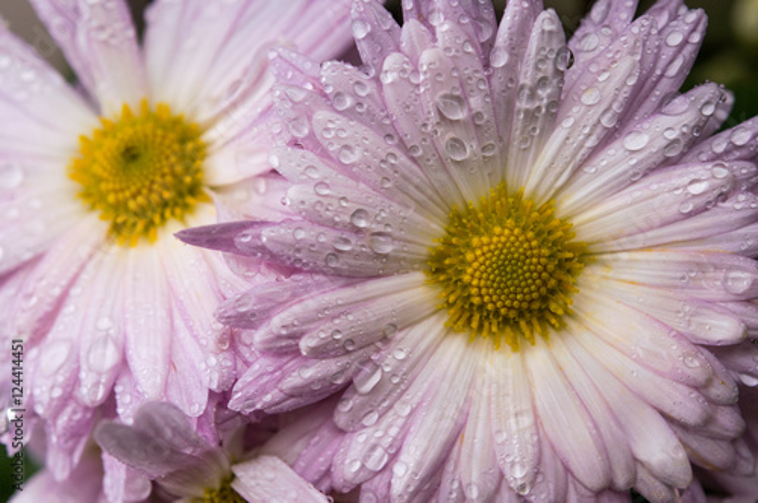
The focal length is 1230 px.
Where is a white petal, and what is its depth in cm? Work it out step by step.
Pixel: (535, 100)
Opposite edges: (520, 185), (552, 11)
Apparent size = √((552 - 520)² + (185 - 11)²) = 177 px
Real size ≈ 1.7 cm
Depth = focal length · real size / apparent size = 1230 · 1.7 / 177 = 11.8 cm
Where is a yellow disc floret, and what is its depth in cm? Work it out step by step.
Pixel: (505, 268)
Opposite edges: (487, 337), (522, 193)
Apparent size = √((522 - 487)² + (337 - 193)²) = 148 px
Real size ≈ 1.6 cm
Depth = focal length · real size / apparent size = 1230 · 1.6 / 148 = 13.3 cm
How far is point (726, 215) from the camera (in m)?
0.119
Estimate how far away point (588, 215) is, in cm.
12.7
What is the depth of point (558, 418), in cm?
12.2
